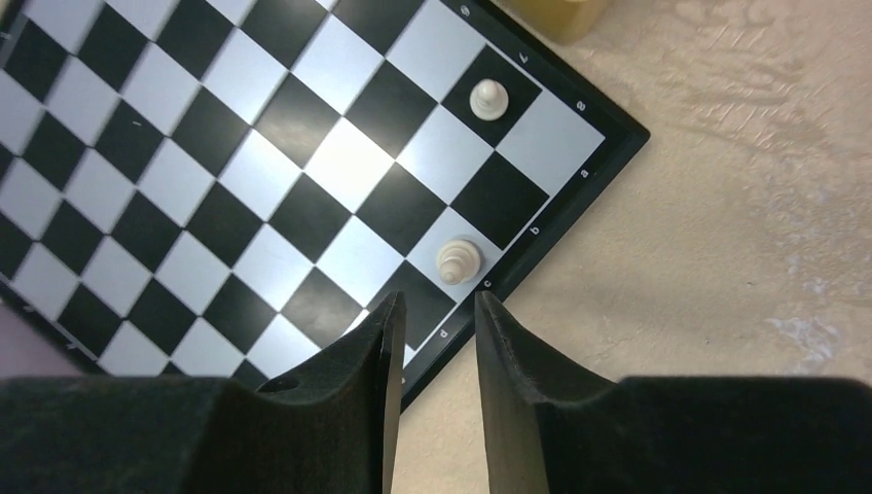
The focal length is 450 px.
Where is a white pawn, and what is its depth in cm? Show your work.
Location: (488, 98)
Edges: (480, 118), (498, 82)
Span in pixels = sqrt((498 - 480)**2 + (118 - 82)**2) = 40 px
Actual span ~ 1.6 cm
Depth = focal length * actual span / span in pixels = 450 * 1.6 / 40 = 18.0 cm
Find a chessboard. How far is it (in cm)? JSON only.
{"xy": [255, 159], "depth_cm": 21.0}
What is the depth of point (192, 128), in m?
0.213
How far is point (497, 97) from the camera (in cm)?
18.5
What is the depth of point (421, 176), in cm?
20.0
